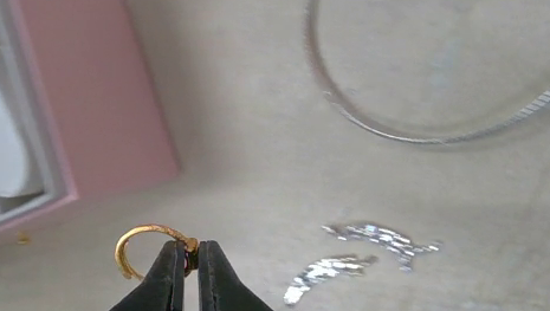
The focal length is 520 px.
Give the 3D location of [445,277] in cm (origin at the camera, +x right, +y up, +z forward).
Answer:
(7.0, -5.1, 22.2)

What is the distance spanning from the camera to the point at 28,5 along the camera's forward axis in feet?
0.68

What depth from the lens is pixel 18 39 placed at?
0.653 feet

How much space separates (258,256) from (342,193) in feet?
0.18

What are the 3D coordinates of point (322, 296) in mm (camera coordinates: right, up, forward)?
(22, -67, 244)

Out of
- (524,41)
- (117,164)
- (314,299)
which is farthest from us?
(314,299)

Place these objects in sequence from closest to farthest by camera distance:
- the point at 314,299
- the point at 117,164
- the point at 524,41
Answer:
the point at 524,41 → the point at 117,164 → the point at 314,299

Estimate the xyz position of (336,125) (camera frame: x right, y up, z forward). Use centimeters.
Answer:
(2.6, 1.3, 23.4)

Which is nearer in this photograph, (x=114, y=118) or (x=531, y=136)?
(x=531, y=136)

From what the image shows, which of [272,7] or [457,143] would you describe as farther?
[272,7]

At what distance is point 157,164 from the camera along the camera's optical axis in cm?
25.3

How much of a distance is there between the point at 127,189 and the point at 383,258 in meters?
0.12

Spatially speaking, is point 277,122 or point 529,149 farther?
point 277,122

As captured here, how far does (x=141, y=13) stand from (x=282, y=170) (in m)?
0.11

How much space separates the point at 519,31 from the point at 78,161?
175 millimetres

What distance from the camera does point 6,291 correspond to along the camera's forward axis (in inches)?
13.42

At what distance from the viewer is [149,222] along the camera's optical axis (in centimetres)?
28.2

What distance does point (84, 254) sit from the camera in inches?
12.02

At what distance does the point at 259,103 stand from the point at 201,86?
0.108ft

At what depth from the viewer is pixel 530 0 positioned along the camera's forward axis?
20.3 centimetres

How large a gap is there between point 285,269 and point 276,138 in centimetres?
6.3

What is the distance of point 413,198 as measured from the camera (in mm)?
224

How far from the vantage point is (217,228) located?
264mm
